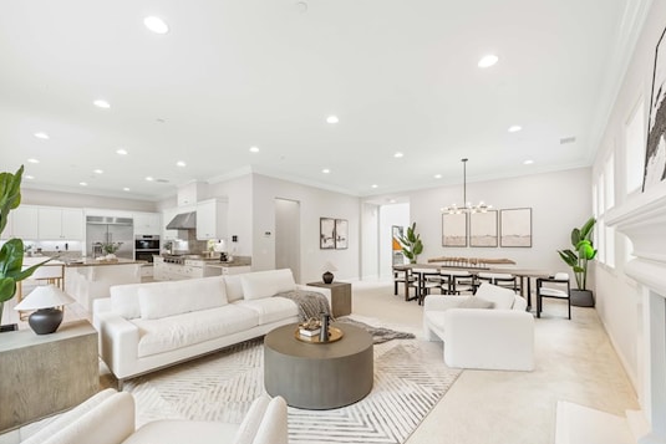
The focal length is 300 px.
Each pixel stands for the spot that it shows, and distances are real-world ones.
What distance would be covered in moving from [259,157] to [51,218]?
22.9 feet

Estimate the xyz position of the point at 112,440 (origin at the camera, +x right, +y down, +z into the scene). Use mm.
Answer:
(-893, 886, 1161)

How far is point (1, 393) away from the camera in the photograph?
6.30ft

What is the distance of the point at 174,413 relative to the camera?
219cm

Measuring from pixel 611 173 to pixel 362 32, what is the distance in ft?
12.5

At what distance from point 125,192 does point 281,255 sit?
5.98m

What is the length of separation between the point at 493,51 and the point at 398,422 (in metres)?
3.10

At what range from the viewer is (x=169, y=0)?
2065 mm

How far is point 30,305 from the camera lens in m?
2.19

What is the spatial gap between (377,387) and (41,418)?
8.43 feet

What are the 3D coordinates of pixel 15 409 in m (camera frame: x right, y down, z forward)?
(-2.21, 1.30, 1.97)

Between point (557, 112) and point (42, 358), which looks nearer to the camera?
point (42, 358)

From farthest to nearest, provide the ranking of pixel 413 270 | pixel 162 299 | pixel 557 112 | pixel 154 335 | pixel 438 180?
1. pixel 438 180
2. pixel 413 270
3. pixel 557 112
4. pixel 162 299
5. pixel 154 335

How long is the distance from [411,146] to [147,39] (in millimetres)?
4042

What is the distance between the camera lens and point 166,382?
2670 millimetres

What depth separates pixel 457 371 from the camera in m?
2.99

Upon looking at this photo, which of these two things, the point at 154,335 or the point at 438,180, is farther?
the point at 438,180

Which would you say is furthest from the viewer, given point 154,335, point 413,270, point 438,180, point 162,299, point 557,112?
point 438,180

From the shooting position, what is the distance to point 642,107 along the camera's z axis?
8.76 ft

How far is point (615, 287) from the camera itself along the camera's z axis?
370 centimetres

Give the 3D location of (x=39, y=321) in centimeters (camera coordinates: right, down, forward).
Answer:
(-228, 77, 222)

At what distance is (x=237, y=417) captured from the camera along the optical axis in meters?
2.17
